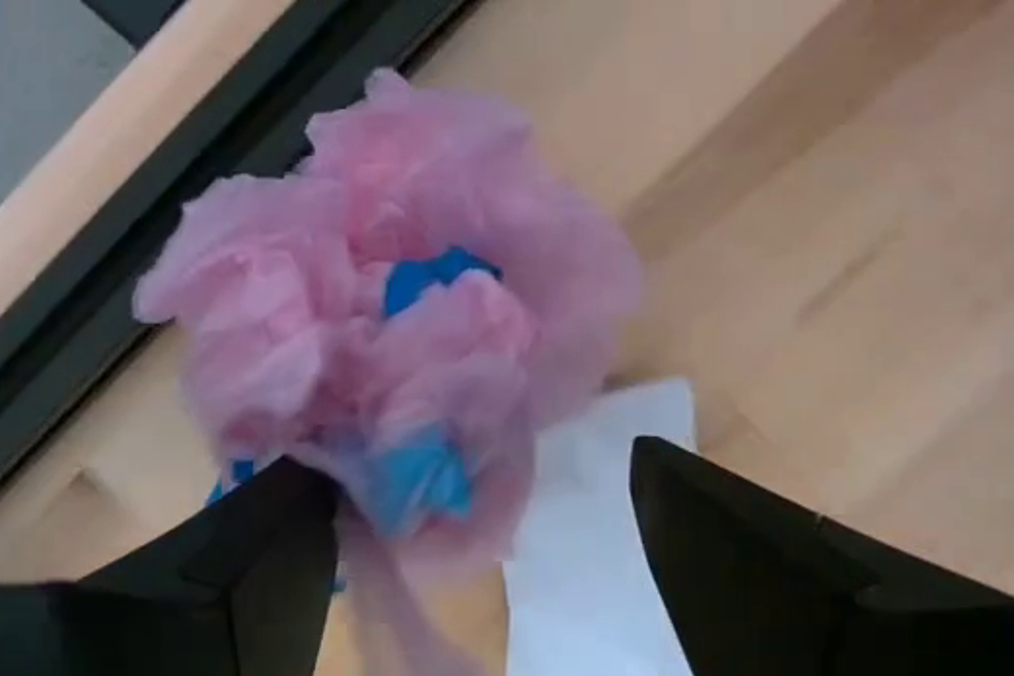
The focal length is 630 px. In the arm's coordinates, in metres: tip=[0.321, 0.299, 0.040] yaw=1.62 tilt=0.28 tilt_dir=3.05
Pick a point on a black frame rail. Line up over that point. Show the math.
Black frame rail: pixel (111, 332)
Where the gripper would land: (503, 467)
Offset right in the image ≈ -0.079 m
Offset up in the image ≈ 0.024 m
Image right, in the arm's axes = (cos(yaw), sin(yaw)) = (cos(1.62), sin(1.62)) = (-0.049, 0.999)
Image up, in the arm's axes = (-sin(yaw), cos(yaw)) = (-0.999, -0.049)
Move = offset right × image right + offset up × image up = -0.079 × (-0.049, 0.999) + 0.024 × (-0.999, -0.049) = (-0.020, -0.080) m
New position = tip + move = (0.321, 0.299) + (-0.020, -0.080) = (0.301, 0.219) m
Length of the move = √((-0.020)² + (-0.080)²) = 0.082 m
Lined up to begin with (within 0.02 m)? 0.082 ≥ 0.02, so no
